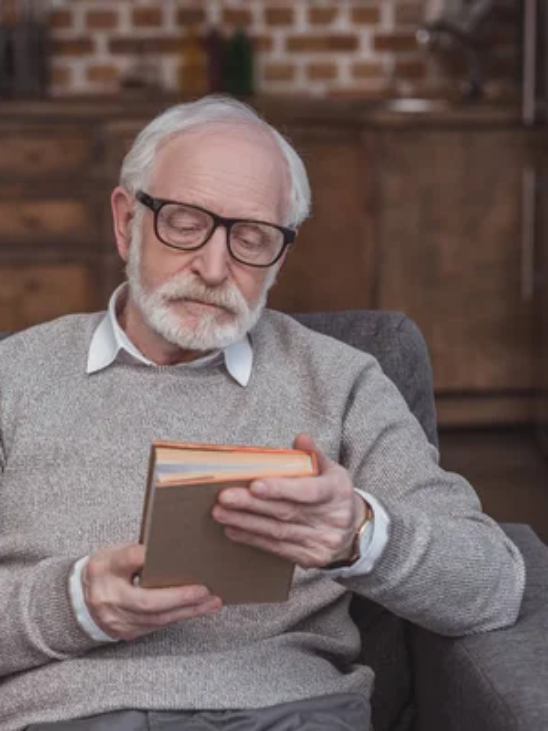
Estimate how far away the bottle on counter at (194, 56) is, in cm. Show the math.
Edges: (193, 25), (196, 95)
Actual size ≈ 25.0 cm
Apparent size = √((196 - 193)² + (95 - 25)²) = 70 px
Focal length ≈ 1750 px
Depth = focal length × actual size / apparent size = 1750 × 25.0 / 70 = 625.0 cm
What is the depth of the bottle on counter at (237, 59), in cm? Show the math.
Edges: (237, 29), (237, 97)
Actual size ≈ 23.8 cm
Apparent size = 97 - 29 = 68 px
Depth = focal length × actual size / apparent size = 1750 × 23.8 / 68 = 612.5 cm
